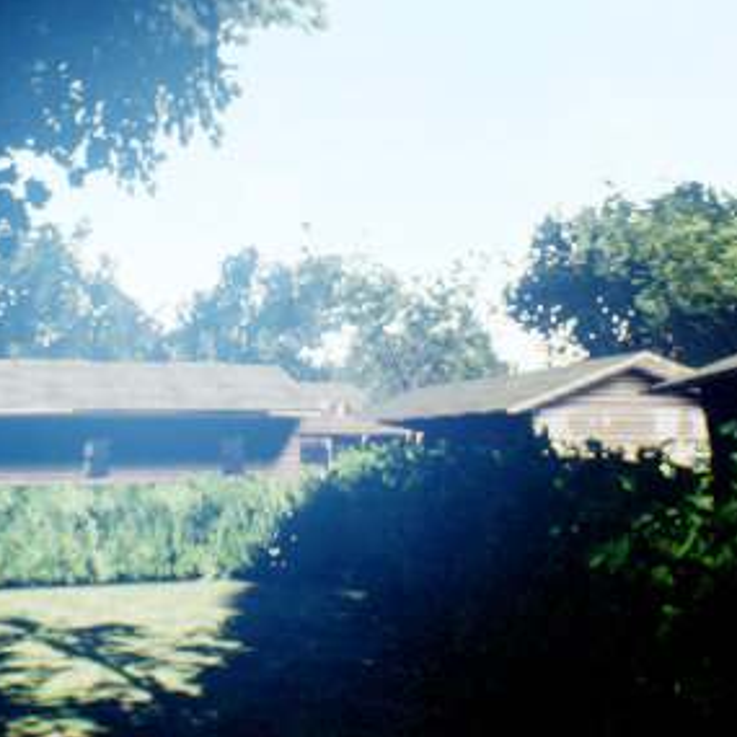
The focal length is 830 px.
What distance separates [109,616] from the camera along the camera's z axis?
1666 centimetres

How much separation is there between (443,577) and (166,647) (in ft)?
22.3

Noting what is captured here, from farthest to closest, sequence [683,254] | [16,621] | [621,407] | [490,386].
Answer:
[683,254]
[490,386]
[621,407]
[16,621]

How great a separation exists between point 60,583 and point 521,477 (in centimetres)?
1641

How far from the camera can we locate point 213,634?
50.1 ft

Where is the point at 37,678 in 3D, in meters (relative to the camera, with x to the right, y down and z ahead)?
(-4.72, 4.26, 12.20)

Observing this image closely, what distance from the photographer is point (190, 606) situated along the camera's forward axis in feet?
58.7

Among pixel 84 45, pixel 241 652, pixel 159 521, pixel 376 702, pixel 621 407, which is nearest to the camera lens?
pixel 84 45

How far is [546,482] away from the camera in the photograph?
19.9ft

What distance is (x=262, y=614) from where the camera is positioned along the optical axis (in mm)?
17190

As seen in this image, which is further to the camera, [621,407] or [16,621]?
[621,407]

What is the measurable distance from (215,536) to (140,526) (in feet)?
6.09

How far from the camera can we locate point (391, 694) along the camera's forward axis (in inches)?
471

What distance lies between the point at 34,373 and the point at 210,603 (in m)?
17.8

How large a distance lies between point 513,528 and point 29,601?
14.3m

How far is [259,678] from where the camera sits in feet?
41.1

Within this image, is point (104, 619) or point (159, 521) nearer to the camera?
point (104, 619)

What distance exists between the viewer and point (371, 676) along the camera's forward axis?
12824mm

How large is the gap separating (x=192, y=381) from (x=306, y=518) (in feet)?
43.5

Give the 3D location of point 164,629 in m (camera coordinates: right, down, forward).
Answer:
(-3.74, 4.52, 15.60)

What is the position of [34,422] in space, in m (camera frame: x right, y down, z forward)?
(-12.06, 1.91, 29.37)

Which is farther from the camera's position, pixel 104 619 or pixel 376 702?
pixel 104 619

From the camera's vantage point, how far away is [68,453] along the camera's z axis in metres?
29.8
